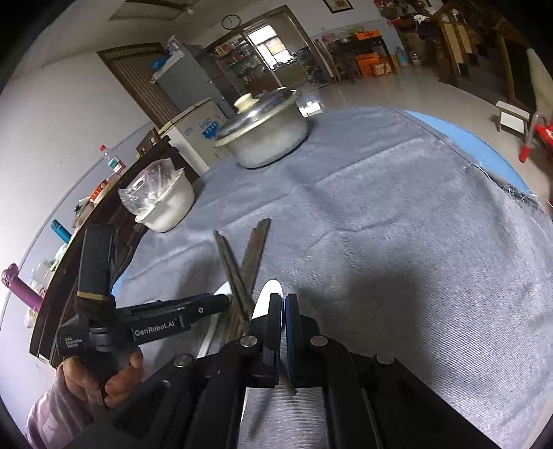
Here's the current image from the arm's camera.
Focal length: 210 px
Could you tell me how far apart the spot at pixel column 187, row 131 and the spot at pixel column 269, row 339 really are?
Approximately 188.6 centimeters

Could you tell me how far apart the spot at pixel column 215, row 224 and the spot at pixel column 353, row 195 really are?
Approximately 23.9 centimeters

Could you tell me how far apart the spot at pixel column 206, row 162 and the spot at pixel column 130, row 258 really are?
Approximately 131.3 centimeters

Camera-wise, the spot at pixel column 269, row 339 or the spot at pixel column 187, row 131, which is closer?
The spot at pixel column 269, row 339

